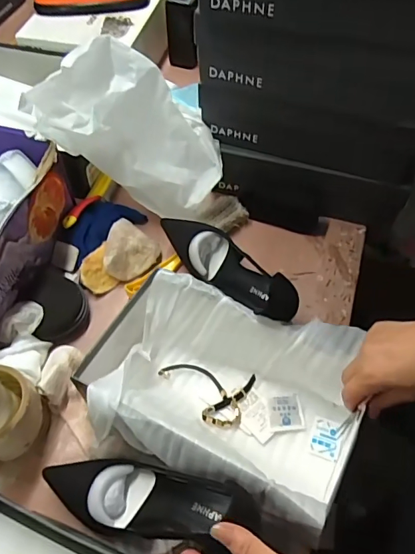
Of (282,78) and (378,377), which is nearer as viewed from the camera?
(378,377)

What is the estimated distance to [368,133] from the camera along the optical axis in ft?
1.918

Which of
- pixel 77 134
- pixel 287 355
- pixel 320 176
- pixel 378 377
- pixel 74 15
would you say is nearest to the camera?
pixel 378 377

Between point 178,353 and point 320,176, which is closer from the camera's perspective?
point 178,353

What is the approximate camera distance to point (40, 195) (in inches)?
24.06

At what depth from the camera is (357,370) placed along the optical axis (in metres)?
0.439

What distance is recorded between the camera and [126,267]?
65.5 cm

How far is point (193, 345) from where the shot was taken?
22.82 inches

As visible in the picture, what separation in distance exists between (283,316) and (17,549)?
352 millimetres

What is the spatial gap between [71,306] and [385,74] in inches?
18.50

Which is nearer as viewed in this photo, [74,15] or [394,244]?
[74,15]

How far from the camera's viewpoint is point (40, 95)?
0.607 m

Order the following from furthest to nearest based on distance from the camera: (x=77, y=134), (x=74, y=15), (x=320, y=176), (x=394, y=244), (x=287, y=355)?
1. (x=394, y=244)
2. (x=74, y=15)
3. (x=320, y=176)
4. (x=77, y=134)
5. (x=287, y=355)

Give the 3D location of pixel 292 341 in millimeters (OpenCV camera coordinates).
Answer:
(97, 74, 518)

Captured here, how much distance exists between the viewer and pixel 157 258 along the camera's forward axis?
67.9 cm

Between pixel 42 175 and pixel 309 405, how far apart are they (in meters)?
0.449

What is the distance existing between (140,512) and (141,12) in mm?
832

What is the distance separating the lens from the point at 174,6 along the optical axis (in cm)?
85.6

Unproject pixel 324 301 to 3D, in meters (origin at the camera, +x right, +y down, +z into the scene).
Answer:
(0.165, 0.035, 0.643)

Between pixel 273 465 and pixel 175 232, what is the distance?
33.9 cm

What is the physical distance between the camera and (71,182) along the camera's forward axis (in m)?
0.715

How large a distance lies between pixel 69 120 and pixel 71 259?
19.9 centimetres

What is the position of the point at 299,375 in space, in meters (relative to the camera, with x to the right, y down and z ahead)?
(0.107, 0.114, 0.527)
